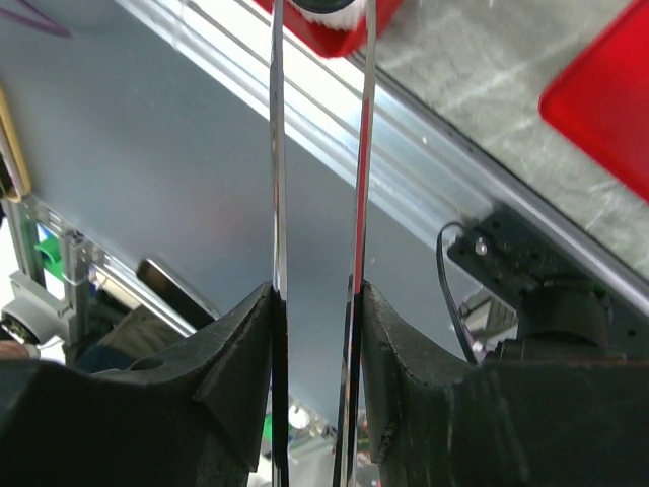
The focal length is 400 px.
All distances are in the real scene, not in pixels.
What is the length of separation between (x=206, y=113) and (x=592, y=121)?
0.322m

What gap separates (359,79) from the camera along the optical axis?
0.304 meters

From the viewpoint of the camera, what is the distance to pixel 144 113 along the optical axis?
1.386 feet

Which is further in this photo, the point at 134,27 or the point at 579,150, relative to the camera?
the point at 134,27

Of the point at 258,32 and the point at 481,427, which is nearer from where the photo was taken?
the point at 481,427

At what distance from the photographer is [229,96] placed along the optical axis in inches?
14.32

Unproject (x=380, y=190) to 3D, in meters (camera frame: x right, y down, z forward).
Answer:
(0.043, -0.045, 0.351)

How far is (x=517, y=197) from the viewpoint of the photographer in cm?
30.4

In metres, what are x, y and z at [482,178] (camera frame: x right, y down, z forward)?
(0.116, -0.049, 0.308)

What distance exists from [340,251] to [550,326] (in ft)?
0.676

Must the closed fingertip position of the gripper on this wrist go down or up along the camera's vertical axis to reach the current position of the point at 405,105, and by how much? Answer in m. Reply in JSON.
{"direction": "up", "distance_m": 0.122}

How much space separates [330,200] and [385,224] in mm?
58

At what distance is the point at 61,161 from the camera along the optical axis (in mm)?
553

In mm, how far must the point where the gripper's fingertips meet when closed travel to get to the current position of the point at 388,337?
61

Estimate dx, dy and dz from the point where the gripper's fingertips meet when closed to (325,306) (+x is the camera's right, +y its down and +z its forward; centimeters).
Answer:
(-0.3, 6.0, 33.0)

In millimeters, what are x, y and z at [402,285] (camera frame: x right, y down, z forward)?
(71, 45, 405)

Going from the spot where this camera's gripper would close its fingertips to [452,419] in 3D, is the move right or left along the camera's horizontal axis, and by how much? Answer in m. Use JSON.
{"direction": "right", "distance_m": 0.016}

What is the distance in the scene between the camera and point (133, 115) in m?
0.432

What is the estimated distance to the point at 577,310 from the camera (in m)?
0.282

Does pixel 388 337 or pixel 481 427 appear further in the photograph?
pixel 388 337

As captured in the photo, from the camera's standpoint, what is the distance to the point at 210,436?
0.204ft

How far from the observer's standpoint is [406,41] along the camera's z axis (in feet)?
0.901

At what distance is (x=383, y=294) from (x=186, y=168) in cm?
25.9

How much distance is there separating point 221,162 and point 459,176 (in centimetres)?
24.1

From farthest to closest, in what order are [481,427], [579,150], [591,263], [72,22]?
[72,22]
[591,263]
[579,150]
[481,427]

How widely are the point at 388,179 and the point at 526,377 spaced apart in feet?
1.041

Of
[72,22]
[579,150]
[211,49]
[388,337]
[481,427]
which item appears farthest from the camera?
[72,22]
